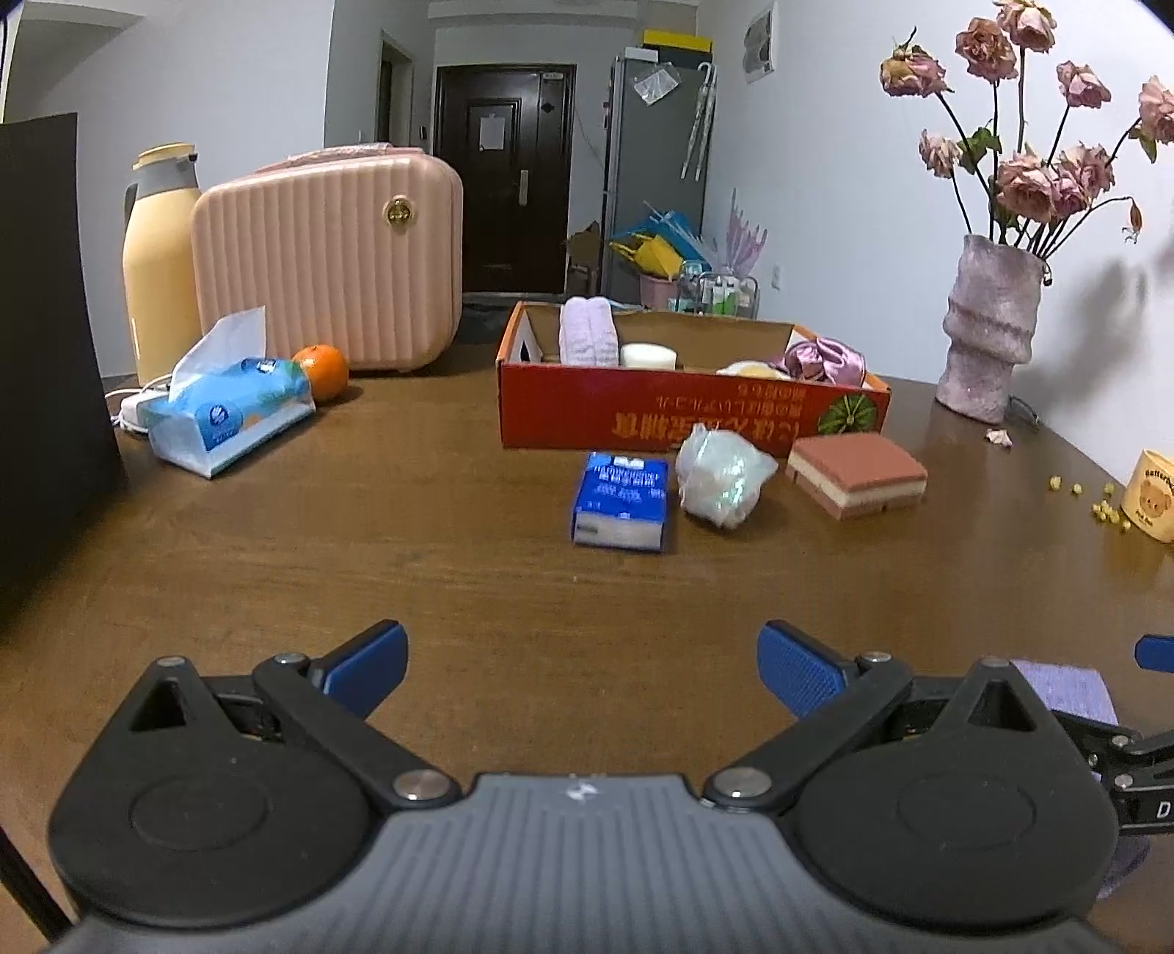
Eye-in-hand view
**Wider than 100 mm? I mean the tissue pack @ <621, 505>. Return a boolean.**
False

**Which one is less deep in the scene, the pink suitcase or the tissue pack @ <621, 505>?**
The tissue pack

